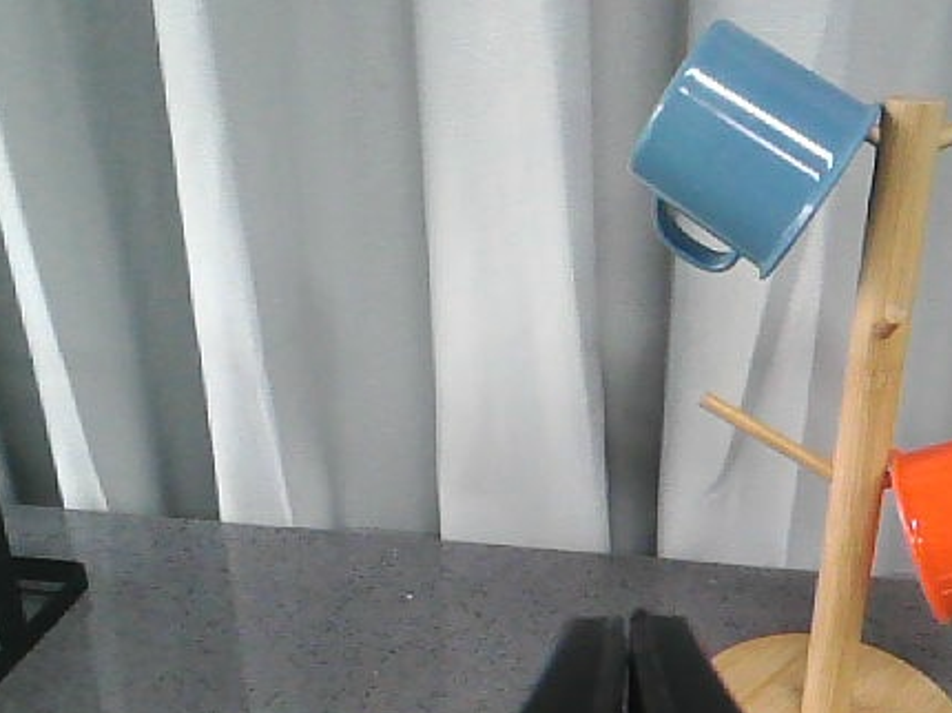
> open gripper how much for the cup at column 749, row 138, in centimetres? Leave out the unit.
6.6
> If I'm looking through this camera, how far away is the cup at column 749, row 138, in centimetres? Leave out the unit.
37.4
